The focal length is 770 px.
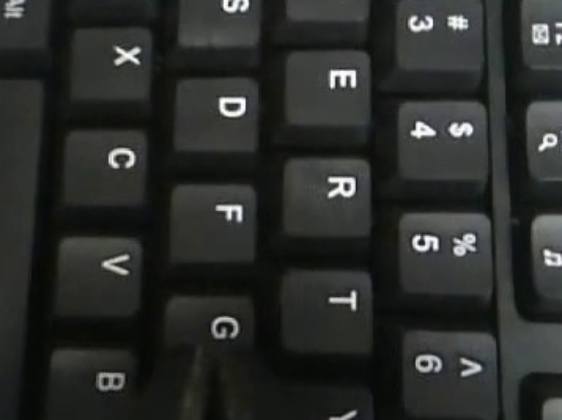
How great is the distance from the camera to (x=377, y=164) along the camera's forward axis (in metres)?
0.131

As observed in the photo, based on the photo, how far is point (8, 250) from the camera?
12.7 centimetres

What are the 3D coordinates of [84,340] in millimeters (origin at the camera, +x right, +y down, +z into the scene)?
(-32, 22, 125)

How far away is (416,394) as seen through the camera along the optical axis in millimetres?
121

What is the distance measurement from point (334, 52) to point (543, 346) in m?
0.058

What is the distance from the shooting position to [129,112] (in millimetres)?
132

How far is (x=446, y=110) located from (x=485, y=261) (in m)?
0.025

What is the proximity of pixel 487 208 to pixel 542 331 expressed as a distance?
0.021m

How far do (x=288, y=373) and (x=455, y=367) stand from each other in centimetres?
2.5

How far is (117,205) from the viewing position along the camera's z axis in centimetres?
12.8

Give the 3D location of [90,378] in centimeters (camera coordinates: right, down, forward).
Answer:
(-3.0, 2.7, 12.2)

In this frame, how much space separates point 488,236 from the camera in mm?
127

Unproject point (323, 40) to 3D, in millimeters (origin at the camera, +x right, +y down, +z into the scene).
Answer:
(7, -29, 136)

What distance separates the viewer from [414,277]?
126 mm

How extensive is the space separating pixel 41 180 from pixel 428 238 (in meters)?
0.065

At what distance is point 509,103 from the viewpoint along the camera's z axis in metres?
0.134

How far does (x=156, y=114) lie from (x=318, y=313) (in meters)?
0.044

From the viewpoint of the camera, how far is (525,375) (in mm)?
125
